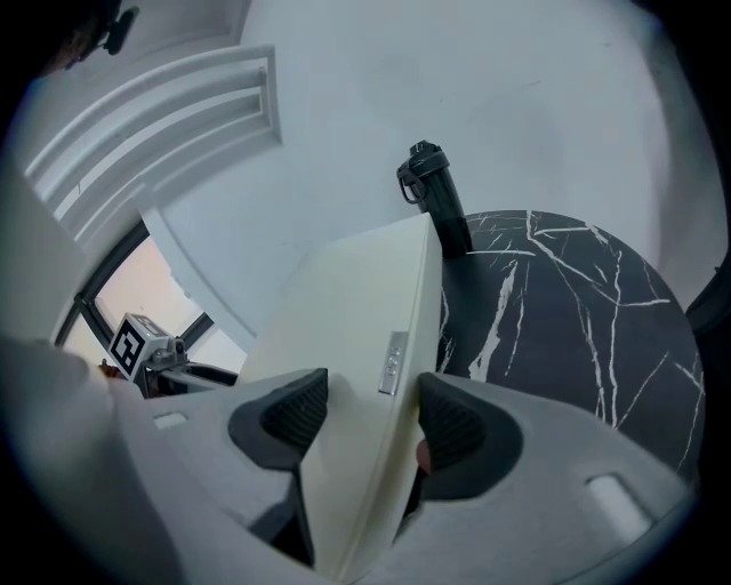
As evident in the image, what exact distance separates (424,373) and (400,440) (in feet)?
0.140

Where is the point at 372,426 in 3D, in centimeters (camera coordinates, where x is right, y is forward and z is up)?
(0.3, 8.4, -8.1)

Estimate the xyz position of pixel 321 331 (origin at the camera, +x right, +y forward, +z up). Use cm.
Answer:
(-3.8, 13.8, -3.7)

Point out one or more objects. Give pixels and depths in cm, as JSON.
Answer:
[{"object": "board", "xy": [355, 331], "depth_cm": 12.3}]

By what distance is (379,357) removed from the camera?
0.348 feet

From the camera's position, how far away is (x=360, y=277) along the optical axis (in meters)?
0.154

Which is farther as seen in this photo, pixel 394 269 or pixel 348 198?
pixel 348 198

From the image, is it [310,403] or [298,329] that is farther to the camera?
[298,329]

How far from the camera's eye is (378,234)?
0.612ft

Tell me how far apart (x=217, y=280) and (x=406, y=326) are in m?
1.219

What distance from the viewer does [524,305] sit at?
160 mm

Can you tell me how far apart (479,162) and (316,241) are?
1.093m

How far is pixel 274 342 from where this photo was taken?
0.157 metres

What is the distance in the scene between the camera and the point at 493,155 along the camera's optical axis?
0.440m

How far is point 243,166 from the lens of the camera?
0.915m

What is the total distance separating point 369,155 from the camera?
0.750 m

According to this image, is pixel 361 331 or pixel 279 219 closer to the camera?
pixel 361 331

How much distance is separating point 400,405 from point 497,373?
113mm
